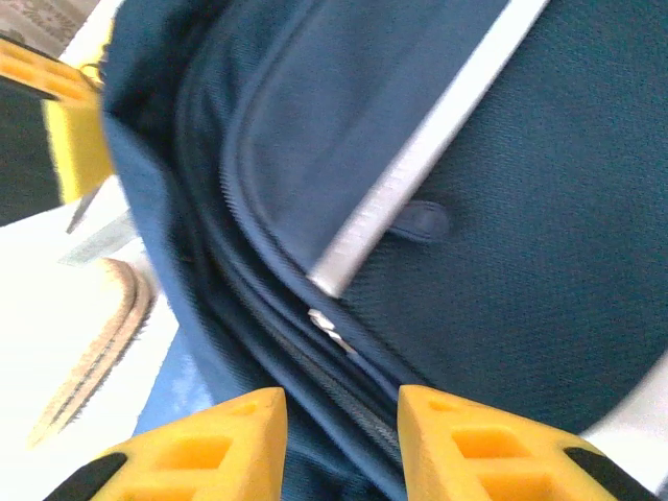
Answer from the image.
<question>Which has more distance from the camera: the spot at pixel [237, 348] or the spot at pixel [60, 219]?</question>
<answer>The spot at pixel [60, 219]</answer>
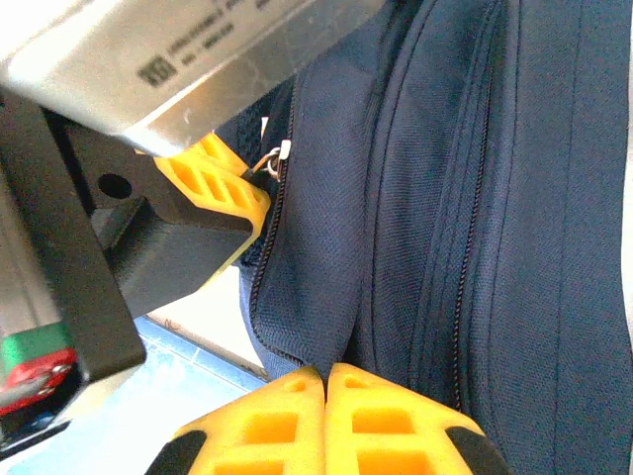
<question>Which has more distance from the camera: the spot at pixel [376, 448] or the spot at pixel [265, 181]?</question>
<answer>The spot at pixel [265, 181]</answer>
